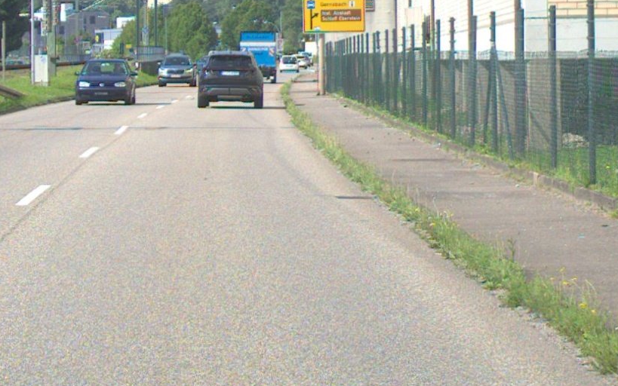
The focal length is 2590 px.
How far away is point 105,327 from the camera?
14.8m

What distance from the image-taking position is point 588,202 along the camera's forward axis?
2565 cm

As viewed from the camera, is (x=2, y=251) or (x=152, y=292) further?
(x=2, y=251)

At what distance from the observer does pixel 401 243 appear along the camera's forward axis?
21.6 m

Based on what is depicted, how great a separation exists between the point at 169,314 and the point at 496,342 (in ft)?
7.14

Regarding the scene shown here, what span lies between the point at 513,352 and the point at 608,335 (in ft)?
2.03

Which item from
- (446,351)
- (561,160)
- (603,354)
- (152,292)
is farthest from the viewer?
(561,160)

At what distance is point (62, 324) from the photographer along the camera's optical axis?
48.8 feet

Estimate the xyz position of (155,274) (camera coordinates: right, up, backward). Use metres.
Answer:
(-1.09, -0.58, -18.42)

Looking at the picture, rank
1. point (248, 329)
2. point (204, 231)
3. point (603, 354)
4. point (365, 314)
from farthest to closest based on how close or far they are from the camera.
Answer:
point (204, 231), point (365, 314), point (248, 329), point (603, 354)

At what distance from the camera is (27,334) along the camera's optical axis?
565 inches

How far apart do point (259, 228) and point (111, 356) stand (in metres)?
10.3

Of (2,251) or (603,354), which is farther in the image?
(2,251)

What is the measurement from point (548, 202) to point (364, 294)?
350 inches

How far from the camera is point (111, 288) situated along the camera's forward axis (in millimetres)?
17228

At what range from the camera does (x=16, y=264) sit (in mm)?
19033

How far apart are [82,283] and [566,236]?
17.6 ft

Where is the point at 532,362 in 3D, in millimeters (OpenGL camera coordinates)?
(1153, -869, -13524)

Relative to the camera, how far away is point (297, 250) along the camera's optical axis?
20.6m

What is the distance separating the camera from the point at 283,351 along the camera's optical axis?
1374 cm

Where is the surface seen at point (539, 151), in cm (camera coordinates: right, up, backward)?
(271, 48, -3056)

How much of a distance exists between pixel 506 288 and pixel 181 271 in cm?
264
